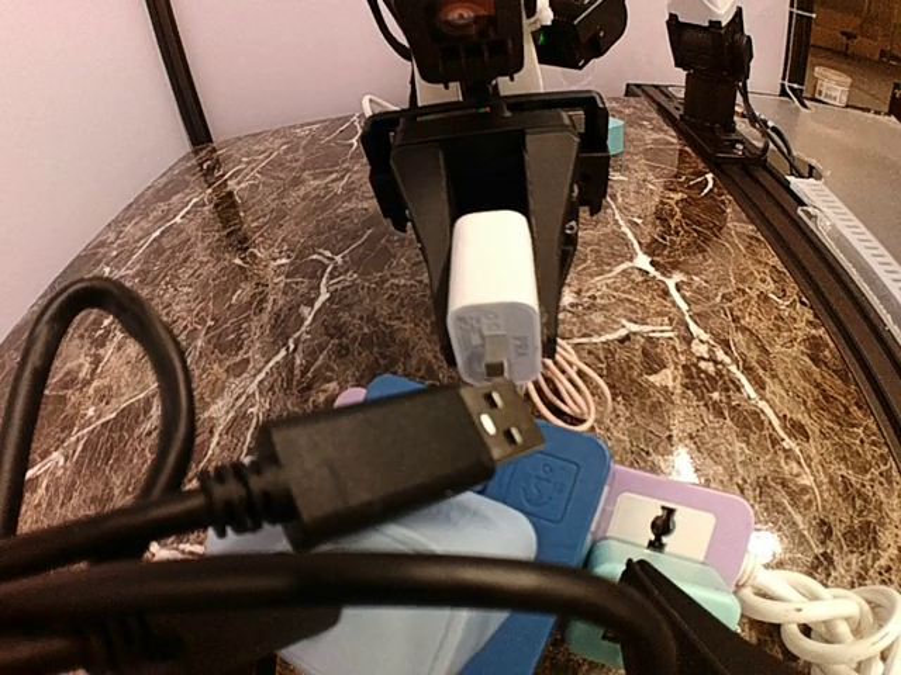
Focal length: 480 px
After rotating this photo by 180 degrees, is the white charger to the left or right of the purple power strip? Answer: Right.
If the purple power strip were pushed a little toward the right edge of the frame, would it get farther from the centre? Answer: Yes.
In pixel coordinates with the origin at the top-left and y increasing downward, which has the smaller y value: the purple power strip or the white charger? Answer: The white charger.
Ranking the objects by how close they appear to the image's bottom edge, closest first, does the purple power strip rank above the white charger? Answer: Yes.
